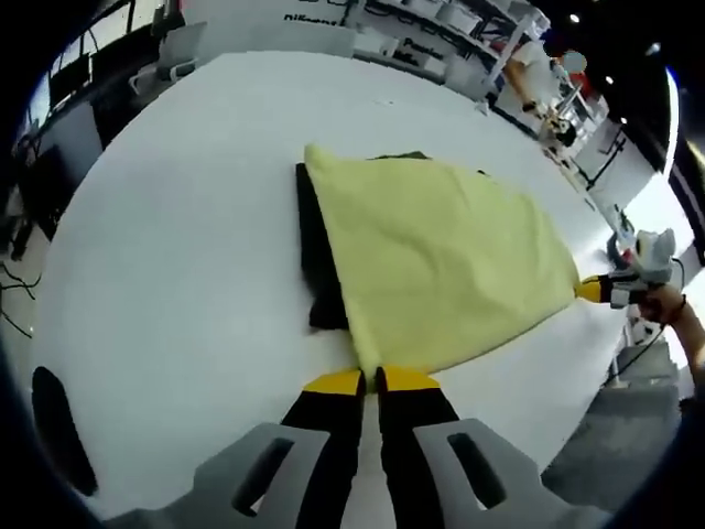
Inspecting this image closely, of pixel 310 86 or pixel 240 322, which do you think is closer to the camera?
pixel 240 322

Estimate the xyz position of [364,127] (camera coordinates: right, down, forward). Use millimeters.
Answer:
(9, -187, 280)

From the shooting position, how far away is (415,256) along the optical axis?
166mm

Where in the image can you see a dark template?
(320,265)

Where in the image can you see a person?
(540, 83)

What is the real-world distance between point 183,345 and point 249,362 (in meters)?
0.04

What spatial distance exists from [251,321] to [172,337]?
0.05m

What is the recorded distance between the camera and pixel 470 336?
5.77 inches

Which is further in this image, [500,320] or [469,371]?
[500,320]

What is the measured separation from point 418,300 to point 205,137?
0.911ft

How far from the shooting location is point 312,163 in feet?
0.62

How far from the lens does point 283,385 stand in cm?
10.8

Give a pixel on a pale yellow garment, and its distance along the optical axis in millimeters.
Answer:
(441,265), 168 millimeters

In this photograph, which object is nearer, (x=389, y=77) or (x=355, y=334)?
(x=355, y=334)

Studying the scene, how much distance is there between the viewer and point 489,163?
356 millimetres

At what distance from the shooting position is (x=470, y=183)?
0.25m

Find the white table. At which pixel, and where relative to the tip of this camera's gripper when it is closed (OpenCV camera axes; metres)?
[176, 254], offset (-0.123, -0.058, 0.002)

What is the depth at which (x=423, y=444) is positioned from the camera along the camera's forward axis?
5.0 centimetres

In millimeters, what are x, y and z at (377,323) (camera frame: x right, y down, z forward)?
(12, 35, 135)

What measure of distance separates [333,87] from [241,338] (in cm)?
46.1

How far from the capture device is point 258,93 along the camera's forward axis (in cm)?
28.5
